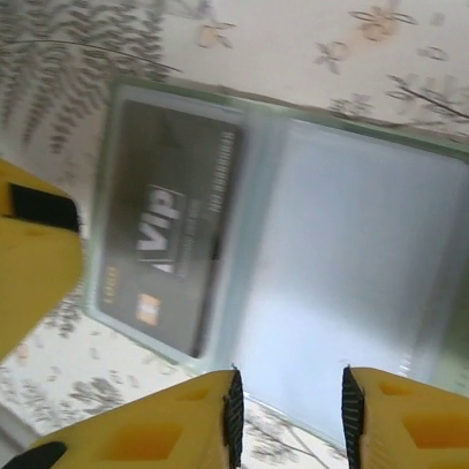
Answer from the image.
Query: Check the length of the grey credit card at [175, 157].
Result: approximately 8.8 cm
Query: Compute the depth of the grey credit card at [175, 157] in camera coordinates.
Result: approximately 16.7 cm
